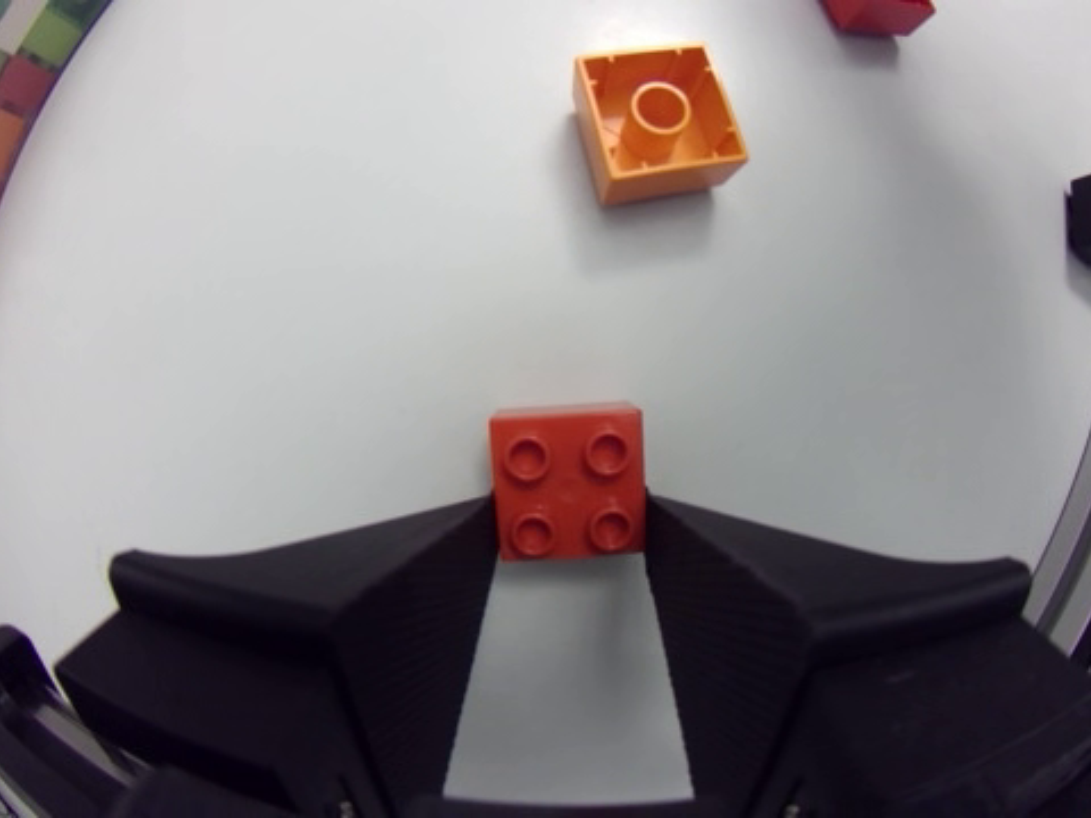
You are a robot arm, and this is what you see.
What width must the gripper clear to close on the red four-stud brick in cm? 3.2
